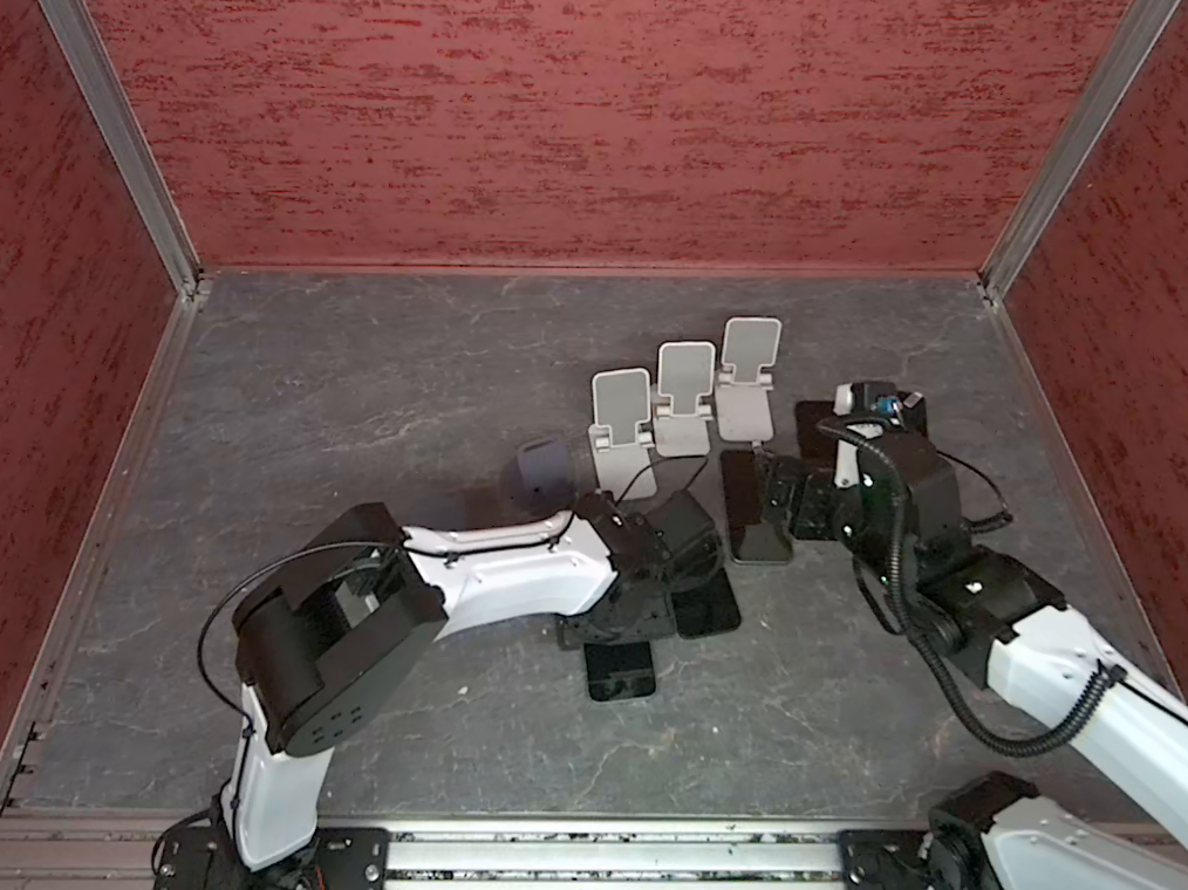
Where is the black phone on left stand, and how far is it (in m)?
(737, 511), 0.980 m
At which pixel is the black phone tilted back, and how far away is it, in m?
(723, 610), 0.904 m
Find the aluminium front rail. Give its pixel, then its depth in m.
(11, 873), 0.766 m
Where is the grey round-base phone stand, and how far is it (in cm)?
(543, 467), 95.5 cm
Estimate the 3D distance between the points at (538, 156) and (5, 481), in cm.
70.6
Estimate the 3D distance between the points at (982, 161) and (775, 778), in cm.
80.6
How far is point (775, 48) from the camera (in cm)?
98.0
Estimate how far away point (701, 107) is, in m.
1.045
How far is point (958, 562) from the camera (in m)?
0.629
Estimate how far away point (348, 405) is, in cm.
109.0
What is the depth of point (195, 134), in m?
1.088
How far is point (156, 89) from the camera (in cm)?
103.9
